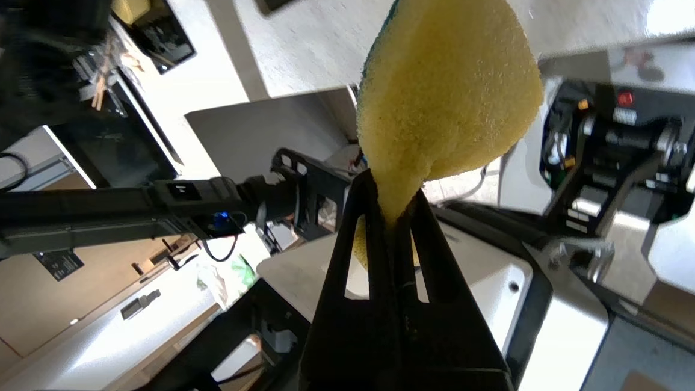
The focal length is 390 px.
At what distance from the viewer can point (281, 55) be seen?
493 mm

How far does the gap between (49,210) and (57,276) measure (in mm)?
2854

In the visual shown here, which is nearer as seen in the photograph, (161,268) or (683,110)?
(683,110)

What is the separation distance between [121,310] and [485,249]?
3.120 meters

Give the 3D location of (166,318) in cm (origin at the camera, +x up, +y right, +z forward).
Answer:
(-95.1, -139.8, 296.6)

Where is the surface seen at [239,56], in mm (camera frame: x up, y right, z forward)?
(209, -163, 585)

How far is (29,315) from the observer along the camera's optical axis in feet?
8.518

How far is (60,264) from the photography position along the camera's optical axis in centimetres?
267.0

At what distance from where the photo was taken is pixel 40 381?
8.323 feet

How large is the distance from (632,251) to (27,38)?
50.70 inches

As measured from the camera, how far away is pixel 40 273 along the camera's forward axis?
2.605 m

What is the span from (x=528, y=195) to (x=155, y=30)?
1.003m

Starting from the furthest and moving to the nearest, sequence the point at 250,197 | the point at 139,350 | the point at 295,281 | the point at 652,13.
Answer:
the point at 139,350 → the point at 250,197 → the point at 295,281 → the point at 652,13

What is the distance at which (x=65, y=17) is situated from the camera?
34.3 centimetres

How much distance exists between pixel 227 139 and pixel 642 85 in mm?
1087

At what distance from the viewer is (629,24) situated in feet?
0.689

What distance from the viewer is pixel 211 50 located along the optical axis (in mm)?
649

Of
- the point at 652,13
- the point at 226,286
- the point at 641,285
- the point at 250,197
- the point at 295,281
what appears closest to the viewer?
the point at 652,13

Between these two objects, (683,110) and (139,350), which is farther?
(139,350)

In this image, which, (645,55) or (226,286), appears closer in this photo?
(645,55)

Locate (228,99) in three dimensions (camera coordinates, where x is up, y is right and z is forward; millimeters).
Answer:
(176, -218, 710)

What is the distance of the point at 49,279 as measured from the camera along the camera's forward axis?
264.4cm

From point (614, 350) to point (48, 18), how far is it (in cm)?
59.2
